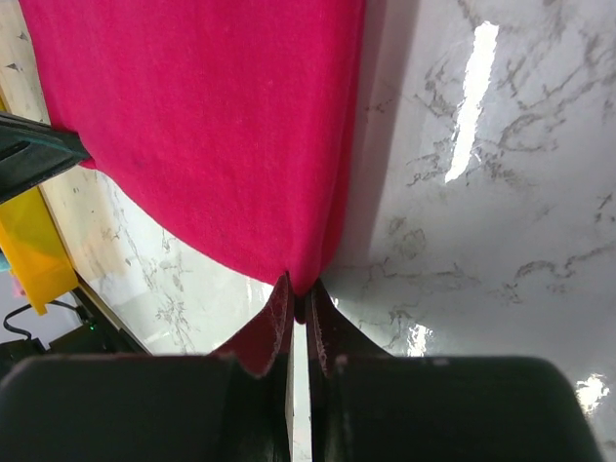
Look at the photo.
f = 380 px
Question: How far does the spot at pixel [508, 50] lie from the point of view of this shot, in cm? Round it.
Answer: From the viewpoint of this photo, the spot at pixel [508, 50] is 8 cm away.

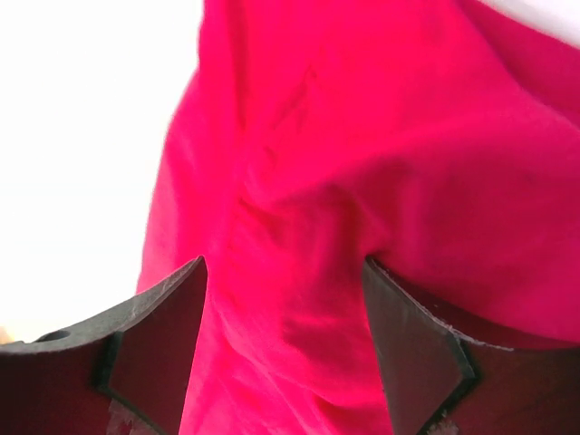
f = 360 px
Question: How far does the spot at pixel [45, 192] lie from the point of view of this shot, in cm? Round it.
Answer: From the viewpoint of this photo, the spot at pixel [45, 192] is 35 cm away.

